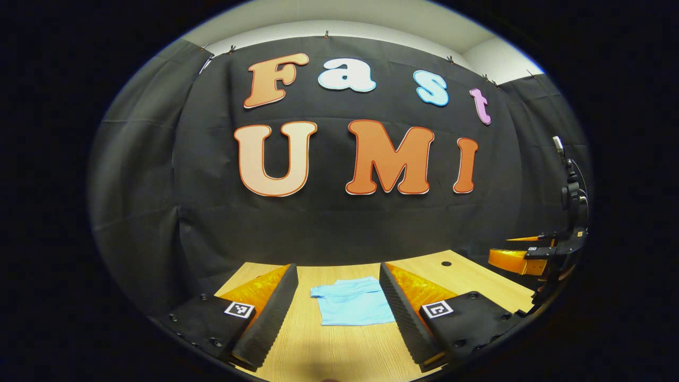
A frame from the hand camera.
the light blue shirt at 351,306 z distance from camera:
0.443 m.
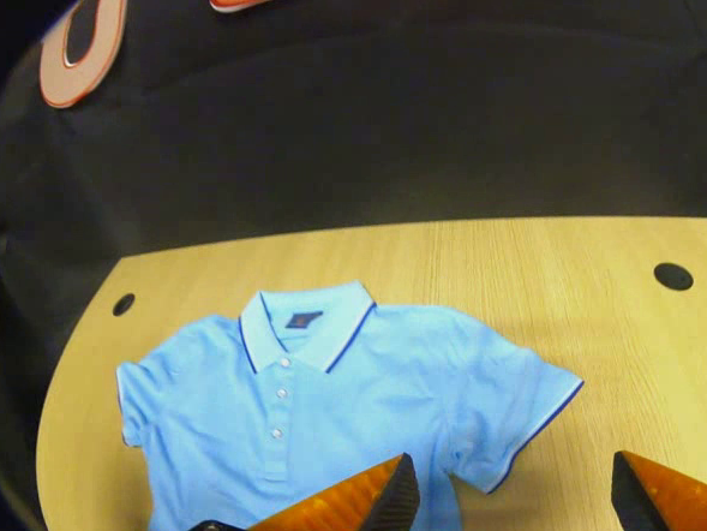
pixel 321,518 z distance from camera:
0.096 m.
